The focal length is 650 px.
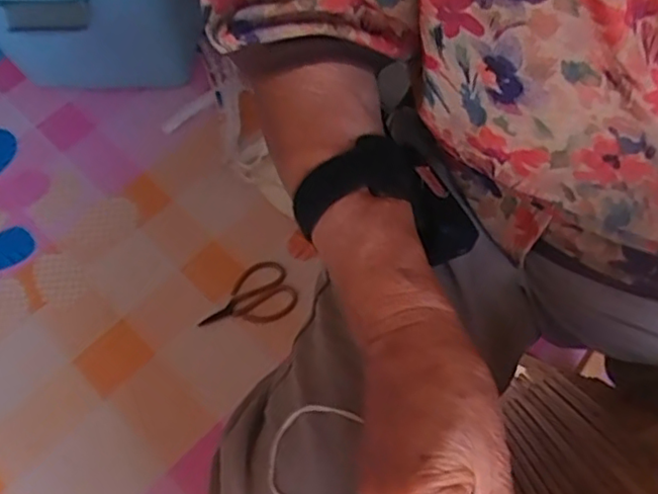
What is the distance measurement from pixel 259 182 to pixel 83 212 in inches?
9.08

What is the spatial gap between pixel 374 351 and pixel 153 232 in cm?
59.3

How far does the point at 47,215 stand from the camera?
2.693ft

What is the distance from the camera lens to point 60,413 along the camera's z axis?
73.3 cm

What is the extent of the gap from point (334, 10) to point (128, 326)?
54.9 centimetres

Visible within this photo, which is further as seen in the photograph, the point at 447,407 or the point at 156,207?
the point at 156,207

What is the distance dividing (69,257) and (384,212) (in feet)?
2.00

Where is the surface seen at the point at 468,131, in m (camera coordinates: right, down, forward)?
(0.069, -0.058, 0.322)

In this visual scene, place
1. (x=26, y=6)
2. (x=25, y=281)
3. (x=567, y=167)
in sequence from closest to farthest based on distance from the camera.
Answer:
1. (x=567, y=167)
2. (x=26, y=6)
3. (x=25, y=281)

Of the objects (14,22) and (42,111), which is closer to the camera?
(14,22)

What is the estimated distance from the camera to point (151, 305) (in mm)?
780

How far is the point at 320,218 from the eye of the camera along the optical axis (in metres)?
0.32

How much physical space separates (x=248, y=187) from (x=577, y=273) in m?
0.52

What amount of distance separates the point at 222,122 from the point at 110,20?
18.9cm

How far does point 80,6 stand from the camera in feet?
2.29

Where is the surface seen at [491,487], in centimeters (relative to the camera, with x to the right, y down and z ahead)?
(6.6, 9.7, 26.2)

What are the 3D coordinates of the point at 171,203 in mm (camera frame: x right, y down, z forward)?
(-203, -55, 831)

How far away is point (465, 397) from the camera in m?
0.26

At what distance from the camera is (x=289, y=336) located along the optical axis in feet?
2.52

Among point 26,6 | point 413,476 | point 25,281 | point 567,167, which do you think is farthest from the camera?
point 25,281

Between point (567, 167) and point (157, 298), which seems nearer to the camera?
point (567, 167)

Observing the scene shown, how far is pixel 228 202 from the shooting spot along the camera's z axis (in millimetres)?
819

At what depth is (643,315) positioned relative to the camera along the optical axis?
372 millimetres
